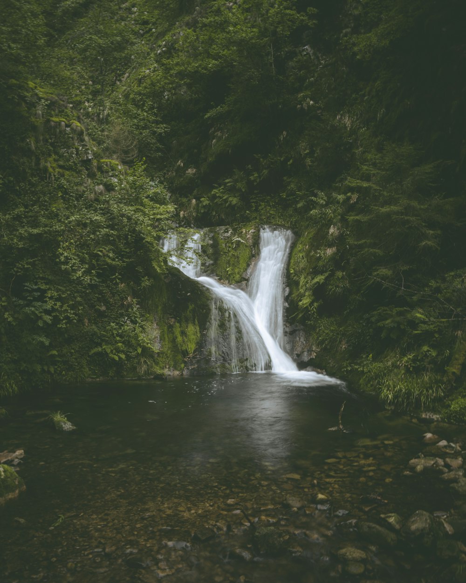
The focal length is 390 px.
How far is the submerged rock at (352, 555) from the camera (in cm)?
367.8
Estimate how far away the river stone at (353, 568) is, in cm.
351.6
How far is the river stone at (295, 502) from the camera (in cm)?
457.0
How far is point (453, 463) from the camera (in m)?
5.395
